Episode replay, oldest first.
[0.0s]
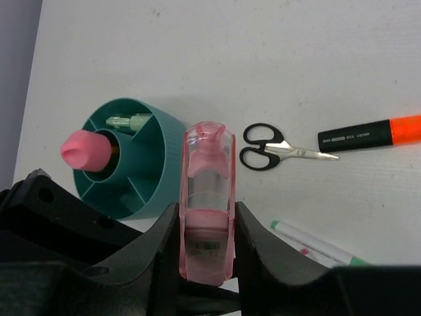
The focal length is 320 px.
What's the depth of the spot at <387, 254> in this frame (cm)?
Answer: about 32.5 cm
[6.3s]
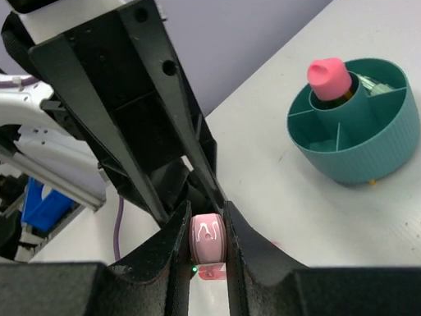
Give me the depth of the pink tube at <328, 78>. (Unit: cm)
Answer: about 35.3 cm
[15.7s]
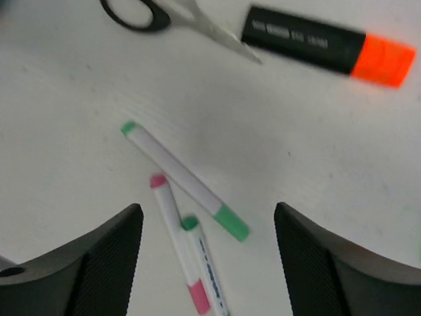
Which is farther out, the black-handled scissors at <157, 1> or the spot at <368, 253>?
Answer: the black-handled scissors at <157, 1>
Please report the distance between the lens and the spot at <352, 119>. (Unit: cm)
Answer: about 22.1 cm
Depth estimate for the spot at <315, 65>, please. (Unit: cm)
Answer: about 20.8 cm
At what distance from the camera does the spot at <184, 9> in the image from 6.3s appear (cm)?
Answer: about 67.0 cm
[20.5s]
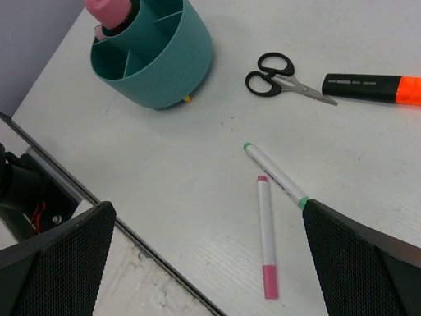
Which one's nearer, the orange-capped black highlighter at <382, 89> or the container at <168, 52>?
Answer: the orange-capped black highlighter
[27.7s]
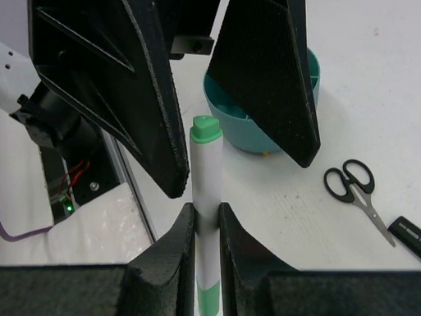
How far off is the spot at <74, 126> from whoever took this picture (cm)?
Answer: about 45.9 cm
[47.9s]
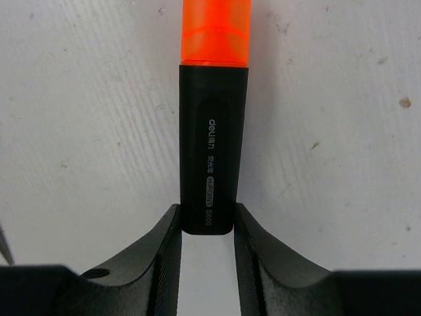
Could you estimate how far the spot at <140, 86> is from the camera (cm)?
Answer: about 16.3 cm
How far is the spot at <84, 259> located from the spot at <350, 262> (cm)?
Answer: about 16.0 cm
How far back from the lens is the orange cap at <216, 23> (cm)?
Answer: about 11.5 cm
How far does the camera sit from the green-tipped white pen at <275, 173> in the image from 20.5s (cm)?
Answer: about 34.0 cm
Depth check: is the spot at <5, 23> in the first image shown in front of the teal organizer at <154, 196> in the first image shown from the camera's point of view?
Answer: nope
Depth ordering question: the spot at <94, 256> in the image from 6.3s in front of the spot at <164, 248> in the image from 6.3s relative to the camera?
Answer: nope
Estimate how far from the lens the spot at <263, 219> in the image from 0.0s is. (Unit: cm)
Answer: about 38.9 cm
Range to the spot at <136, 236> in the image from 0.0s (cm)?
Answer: about 17.2 cm
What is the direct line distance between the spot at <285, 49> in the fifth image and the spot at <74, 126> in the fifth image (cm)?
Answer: about 38.8 cm
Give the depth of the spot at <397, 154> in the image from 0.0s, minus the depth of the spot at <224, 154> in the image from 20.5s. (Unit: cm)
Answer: -5.3 cm
